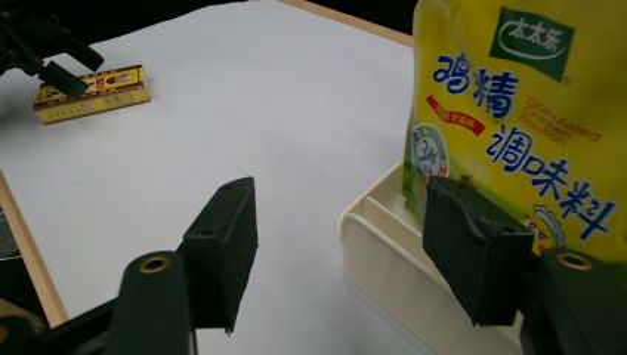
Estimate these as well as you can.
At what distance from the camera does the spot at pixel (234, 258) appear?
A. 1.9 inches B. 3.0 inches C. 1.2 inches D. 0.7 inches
B. 3.0 inches
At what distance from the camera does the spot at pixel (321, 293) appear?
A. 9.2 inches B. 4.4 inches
A. 9.2 inches
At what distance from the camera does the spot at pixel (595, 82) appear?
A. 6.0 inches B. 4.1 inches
B. 4.1 inches
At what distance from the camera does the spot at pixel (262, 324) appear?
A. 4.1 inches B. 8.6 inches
B. 8.6 inches
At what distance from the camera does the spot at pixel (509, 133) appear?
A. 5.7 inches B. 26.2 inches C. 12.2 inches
A. 5.7 inches
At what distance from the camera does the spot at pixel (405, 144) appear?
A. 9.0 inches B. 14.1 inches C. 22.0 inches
A. 9.0 inches
